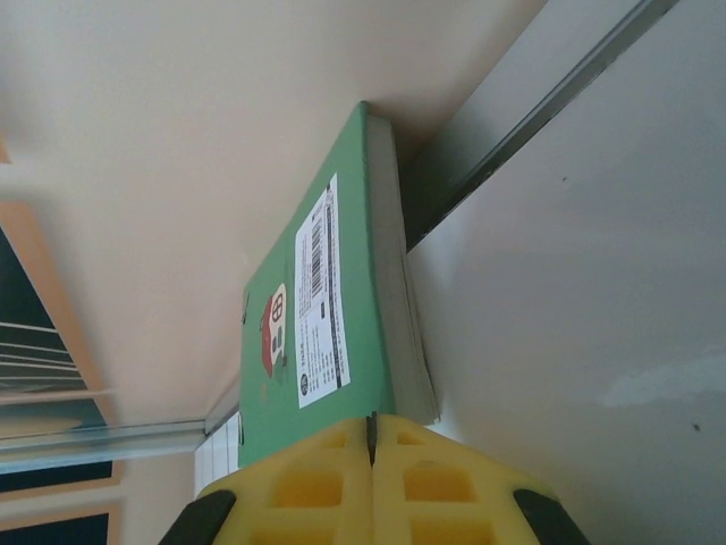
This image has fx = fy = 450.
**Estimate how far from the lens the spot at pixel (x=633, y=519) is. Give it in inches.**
2.5 inches

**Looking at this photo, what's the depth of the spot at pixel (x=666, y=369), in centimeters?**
6.0 centimeters

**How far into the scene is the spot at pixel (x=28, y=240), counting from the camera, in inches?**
6.4 inches

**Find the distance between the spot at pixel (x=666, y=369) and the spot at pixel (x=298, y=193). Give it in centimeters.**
12.2 centimeters

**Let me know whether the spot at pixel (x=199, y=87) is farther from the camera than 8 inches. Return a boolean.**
False

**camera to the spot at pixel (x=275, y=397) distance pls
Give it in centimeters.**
16.6 centimeters

